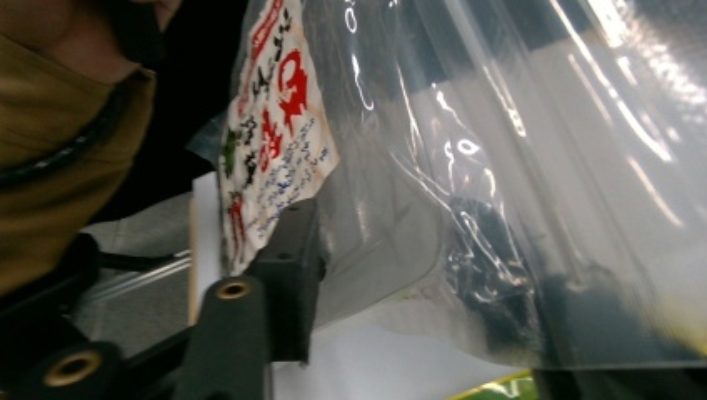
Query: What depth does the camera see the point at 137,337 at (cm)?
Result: Around 111.3 centimeters.
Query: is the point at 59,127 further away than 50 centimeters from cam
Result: No.
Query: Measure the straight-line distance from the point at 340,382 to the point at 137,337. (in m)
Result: Around 1.167 meters.
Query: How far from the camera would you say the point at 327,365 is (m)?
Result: Around 0.214 meters.
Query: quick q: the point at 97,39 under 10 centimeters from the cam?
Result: No.
